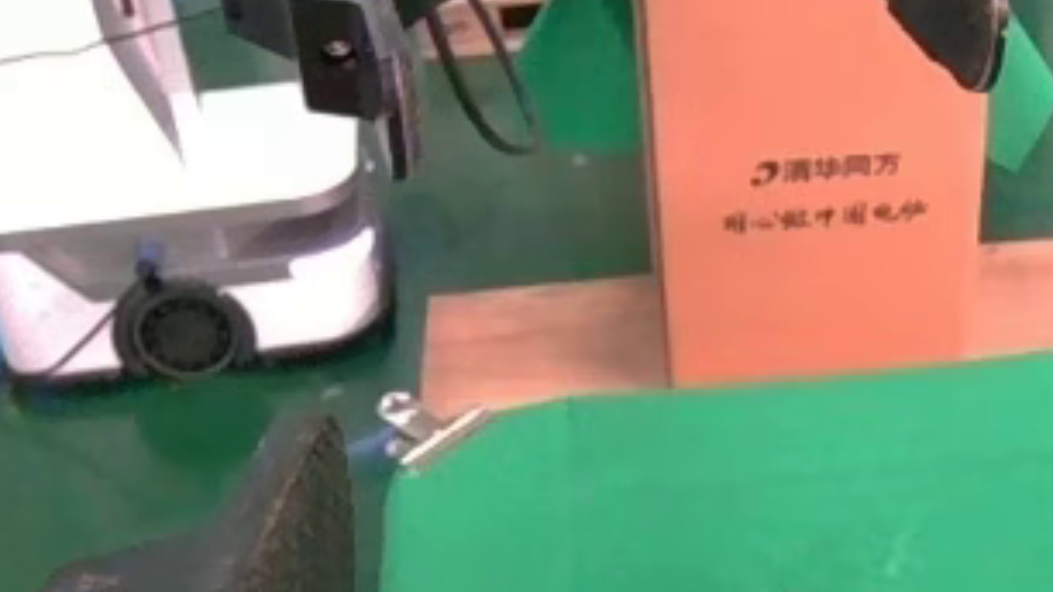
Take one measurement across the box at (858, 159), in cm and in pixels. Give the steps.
Actual size ≈ 45.2 cm
Opposite edges: (650, 169), (980, 154)
Size in pixels = √((980 − 650)² + (169 − 154)²) = 330 px
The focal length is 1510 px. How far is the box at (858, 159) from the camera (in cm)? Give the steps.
Distance from the camera = focal length × actual size ÷ size in pixels = 1510 × 45.2 ÷ 330 = 206.8 cm
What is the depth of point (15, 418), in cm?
223.3
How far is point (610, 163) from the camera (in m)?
2.888
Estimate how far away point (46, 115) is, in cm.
201.3
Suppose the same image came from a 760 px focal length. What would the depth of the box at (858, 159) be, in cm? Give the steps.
Distance from the camera = focal length × actual size ÷ size in pixels = 760 × 45.2 ÷ 330 = 104.1 cm
